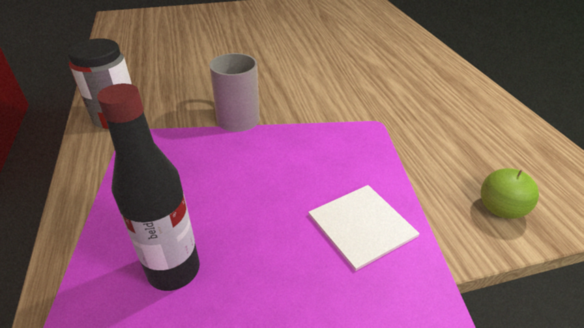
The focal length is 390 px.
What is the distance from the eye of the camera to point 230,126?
2.115ft

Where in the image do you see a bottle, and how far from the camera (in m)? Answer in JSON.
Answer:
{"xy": [148, 192], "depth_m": 0.337}

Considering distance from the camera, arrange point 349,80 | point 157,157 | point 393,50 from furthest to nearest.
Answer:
point 393,50, point 349,80, point 157,157

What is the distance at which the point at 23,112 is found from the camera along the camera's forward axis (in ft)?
5.676

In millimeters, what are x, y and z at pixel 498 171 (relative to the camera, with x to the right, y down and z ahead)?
(267, 10, 507)

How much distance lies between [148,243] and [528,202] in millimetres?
440

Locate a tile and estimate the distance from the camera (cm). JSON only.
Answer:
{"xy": [362, 226], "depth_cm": 49.5}

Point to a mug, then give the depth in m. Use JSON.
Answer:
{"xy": [235, 91], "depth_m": 0.601}

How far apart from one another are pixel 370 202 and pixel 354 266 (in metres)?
0.107

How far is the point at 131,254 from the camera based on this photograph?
464 mm

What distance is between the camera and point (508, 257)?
472 millimetres

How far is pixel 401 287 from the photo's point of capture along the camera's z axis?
43.8 cm

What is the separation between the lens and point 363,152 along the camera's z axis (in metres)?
0.615

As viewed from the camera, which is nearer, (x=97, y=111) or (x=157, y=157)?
(x=157, y=157)

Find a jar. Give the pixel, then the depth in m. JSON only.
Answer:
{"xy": [96, 72], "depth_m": 0.580}

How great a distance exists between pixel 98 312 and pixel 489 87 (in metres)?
0.761

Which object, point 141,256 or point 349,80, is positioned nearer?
point 141,256

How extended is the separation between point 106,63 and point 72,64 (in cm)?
5.3

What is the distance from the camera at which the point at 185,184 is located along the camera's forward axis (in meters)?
0.555

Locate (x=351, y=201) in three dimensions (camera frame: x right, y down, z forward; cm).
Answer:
(8.0, 5.0, 52.7)

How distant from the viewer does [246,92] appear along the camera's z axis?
0.609 metres
